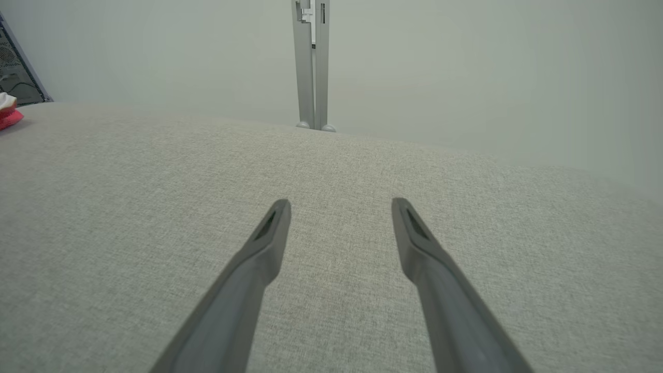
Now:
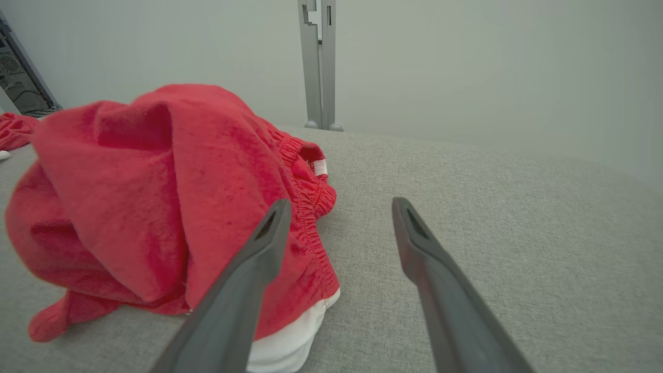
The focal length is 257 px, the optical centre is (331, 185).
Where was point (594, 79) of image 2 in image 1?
[594, 87]
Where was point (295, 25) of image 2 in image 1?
[288, 22]
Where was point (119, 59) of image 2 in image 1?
[110, 52]
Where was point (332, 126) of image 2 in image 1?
[325, 127]
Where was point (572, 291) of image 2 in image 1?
[565, 313]
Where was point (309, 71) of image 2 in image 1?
[302, 70]
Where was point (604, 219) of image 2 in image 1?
[602, 233]
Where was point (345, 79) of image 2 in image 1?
[338, 79]
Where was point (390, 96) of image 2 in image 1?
[384, 98]
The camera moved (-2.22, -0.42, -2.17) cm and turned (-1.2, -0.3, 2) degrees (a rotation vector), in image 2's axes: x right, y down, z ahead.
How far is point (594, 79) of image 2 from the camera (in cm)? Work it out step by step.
Match in image 1: (594, 87)
Lens distortion: too large to triangulate
Depth by eye ≈ 48.4 cm
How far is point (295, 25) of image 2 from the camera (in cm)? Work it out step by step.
Match in image 1: (288, 22)
Lens distortion: small
Corrected for the turn = (288, 22) rotated by (1.2, 0.3, -2) degrees = (283, 16)
Parallax in x = 283 - 295 = -12 px
Pixels from centre = 283 - 331 = -48 px
Depth = (focal length * move right - pixels from centre * move ahead) / parallax = (257 * (-2.22) - (-48) * (-2.17)) / (-12) = (-570.54 - 104.16) / (-12) = -674.7 / (-12) = 56.2 cm
